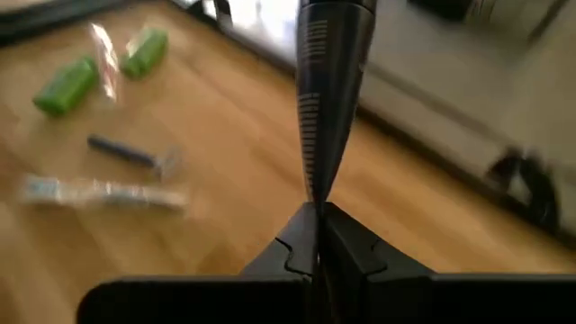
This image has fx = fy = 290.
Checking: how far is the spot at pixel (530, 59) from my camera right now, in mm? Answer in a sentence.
The camera sees the spot at pixel (530, 59) at a depth of 2221 millimetres.
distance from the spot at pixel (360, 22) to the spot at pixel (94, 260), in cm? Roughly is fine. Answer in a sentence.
The vector from the spot at pixel (360, 22) to the spot at pixel (94, 260) has a length of 30 centimetres.
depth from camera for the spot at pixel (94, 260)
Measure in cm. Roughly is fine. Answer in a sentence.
From the lens, the spot at pixel (94, 260) is about 27 centimetres away.
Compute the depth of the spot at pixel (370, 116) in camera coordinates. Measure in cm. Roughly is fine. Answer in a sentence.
The spot at pixel (370, 116) is at a depth of 40 centimetres.
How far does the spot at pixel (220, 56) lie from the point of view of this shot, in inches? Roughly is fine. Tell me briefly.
The spot at pixel (220, 56) sits 19 inches from the camera.
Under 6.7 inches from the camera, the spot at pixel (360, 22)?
Yes.
